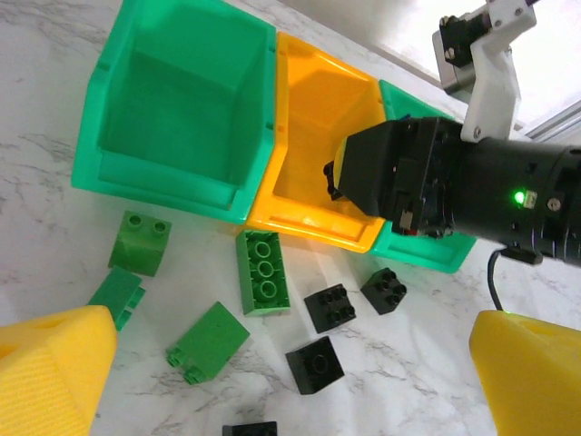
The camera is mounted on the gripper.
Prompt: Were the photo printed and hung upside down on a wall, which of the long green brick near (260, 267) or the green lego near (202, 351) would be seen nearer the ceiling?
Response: the green lego

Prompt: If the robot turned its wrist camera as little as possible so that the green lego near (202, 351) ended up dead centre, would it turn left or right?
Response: left

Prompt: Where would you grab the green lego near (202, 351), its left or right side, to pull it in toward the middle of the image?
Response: right

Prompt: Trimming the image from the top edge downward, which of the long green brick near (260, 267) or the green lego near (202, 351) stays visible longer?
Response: the green lego

